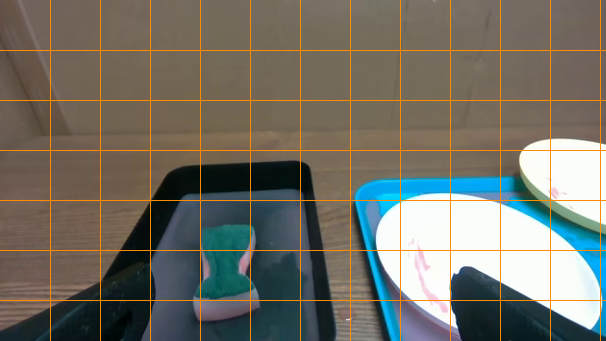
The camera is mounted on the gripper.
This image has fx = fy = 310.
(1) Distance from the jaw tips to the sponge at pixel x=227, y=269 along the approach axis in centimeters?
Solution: 14.3
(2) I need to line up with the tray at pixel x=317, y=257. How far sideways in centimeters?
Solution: right 1.3
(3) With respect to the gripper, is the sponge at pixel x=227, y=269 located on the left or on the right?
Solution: left
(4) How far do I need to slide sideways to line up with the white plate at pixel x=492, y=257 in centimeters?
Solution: right 19.4
